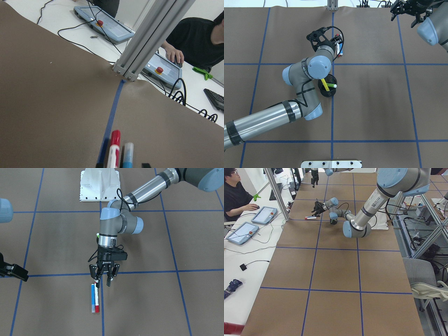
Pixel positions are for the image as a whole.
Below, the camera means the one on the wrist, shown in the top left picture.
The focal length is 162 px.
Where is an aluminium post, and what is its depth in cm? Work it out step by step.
Location: (147, 46)
Edge pixels: (140, 25), (163, 42)
Size in pixels = √((163 − 140)² + (42 − 25)²) = 29 px
Actual size ≈ 6.3 cm
Distance = focal length × actual size ÷ size in pixels = 162 × 6.3 ÷ 29 = 35.2 cm
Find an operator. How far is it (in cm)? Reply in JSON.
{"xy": [197, 35], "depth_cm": 114.2}
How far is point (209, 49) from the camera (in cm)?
117.7
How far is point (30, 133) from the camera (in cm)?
23.0
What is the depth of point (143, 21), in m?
0.34
